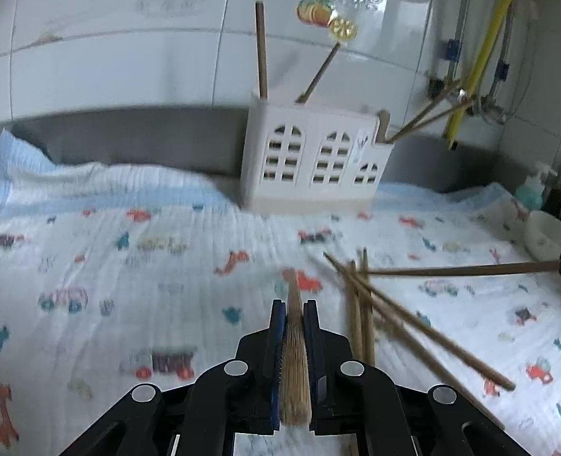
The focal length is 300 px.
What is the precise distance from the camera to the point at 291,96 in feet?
1.36

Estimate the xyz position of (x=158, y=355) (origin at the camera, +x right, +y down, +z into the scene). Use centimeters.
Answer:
(-8.8, 9.0, 18.8)

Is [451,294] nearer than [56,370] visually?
No

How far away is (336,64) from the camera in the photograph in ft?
1.32

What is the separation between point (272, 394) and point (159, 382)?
13.9cm

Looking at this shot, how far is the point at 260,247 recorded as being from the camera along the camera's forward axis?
0.32 meters

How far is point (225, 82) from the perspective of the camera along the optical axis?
380mm

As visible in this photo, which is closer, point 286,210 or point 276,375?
point 276,375

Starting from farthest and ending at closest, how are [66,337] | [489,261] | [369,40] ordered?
1. [369,40]
2. [489,261]
3. [66,337]

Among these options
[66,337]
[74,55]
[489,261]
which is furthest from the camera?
[489,261]

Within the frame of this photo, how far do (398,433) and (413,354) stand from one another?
0.638 feet

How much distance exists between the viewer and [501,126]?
544mm

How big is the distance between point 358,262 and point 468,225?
280 mm

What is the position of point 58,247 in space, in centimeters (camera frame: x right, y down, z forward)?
(-24.0, 2.0, 25.7)

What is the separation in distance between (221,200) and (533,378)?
42.2cm

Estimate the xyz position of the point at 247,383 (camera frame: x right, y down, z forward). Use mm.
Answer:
(-10, 43, 76)

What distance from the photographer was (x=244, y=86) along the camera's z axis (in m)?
0.39

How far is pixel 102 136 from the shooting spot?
0.35 m

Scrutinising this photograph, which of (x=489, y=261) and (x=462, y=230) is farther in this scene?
(x=462, y=230)

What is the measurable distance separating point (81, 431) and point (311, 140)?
13.53 inches

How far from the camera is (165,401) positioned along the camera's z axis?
69 millimetres

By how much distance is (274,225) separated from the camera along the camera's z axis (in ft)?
1.17

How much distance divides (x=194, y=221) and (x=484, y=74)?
59.5 cm
